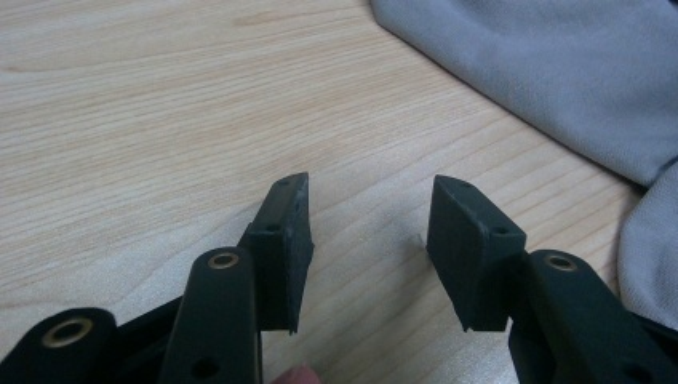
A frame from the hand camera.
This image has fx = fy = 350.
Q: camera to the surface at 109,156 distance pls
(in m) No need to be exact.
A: 0.12 m.
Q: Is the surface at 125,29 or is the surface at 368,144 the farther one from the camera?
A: The surface at 125,29.
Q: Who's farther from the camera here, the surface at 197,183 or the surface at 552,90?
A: The surface at 552,90.
